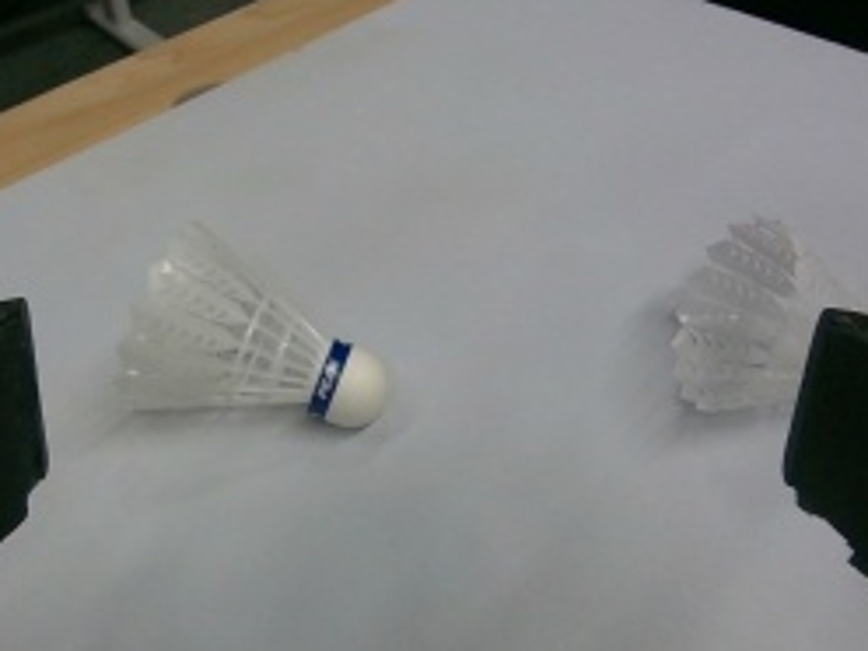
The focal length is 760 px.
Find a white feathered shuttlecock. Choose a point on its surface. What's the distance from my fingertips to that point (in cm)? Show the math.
Where the fingertips would meet: pixel (413, 350), depth: about 11.2 cm
White feathered shuttlecock: pixel (771, 313), depth: about 22.0 cm
Forward = object depth - fingertip depth = 22.0 - 11.2 = 10.8 cm
Right of the fingertips: about 11.5 cm
Down from the fingertips: about -0.4 cm
Straight-line distance = sqrt(forward^2 + right^2 + down^2) = sqrt(10.8^2 + 11.5^2 + (-0.4)^2) = 15.8 cm
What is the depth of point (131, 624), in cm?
20.3
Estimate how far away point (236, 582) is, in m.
0.21
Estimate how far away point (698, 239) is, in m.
0.30
